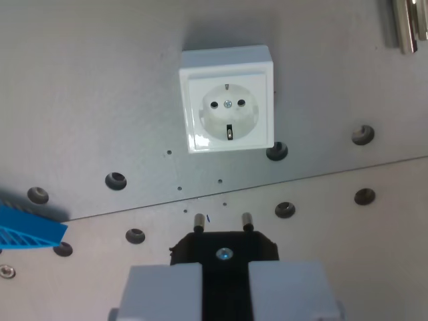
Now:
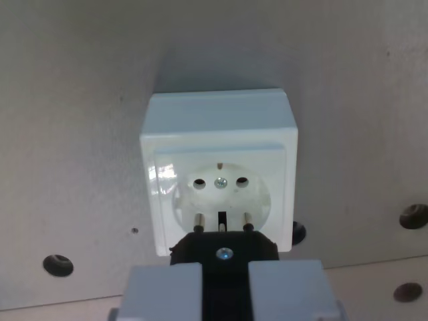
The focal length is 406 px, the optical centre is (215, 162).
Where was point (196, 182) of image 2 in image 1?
[212, 104]
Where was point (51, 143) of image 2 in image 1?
[115, 88]
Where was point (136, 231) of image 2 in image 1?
[170, 152]
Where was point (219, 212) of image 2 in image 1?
[227, 125]
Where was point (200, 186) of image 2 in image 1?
[215, 107]
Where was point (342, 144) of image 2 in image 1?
[308, 83]
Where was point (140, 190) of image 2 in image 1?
[173, 121]
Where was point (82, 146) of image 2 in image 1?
[135, 90]
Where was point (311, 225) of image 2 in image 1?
[291, 144]
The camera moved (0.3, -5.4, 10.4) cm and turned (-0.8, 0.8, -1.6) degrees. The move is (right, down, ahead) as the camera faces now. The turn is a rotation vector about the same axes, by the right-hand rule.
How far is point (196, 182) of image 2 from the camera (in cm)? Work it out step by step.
Match in image 1: (212, 104)
Lens distortion: small
Without the rotation = (212, 104) rotated by (0.8, -0.8, 1.6) degrees = (208, 98)
Shift in y = 98 − 182 = -84 px
Pixels from centre = 98 − 162 = -64 px
Depth = (focal length × move down − pixels from centre × move ahead) ÷ shift = (406 × (-5.4) − (-64) × 10.4) ÷ (-84) = (-2192.4 − (-665.6)) ÷ (-84) = -1526.8 ÷ (-84) = 18.2 cm
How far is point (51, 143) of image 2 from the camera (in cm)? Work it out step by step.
Match in image 1: (115, 88)
Lens distortion: small
Without the rotation = (115, 88) rotated by (0.8, -0.8, 1.6) degrees = (111, 79)
Shift in y = 79 − 143 = -64 px
Pixels from centre = 79 − 162 = -83 px
Depth = (focal length × move down − pixels from centre × move ahead) ÷ shift = (406 × (-5.4) − (-83) × 10.4) ÷ (-64) = (-2192.4 − (-863.2)) ÷ (-64) = -1329.2 ÷ (-64) = 20.8 cm
